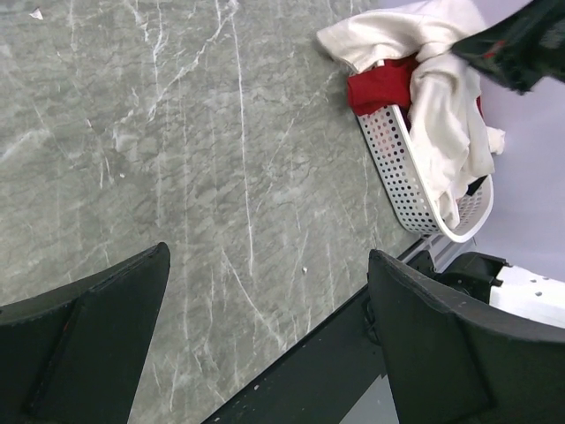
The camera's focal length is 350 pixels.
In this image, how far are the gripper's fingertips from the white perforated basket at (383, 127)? 429 mm
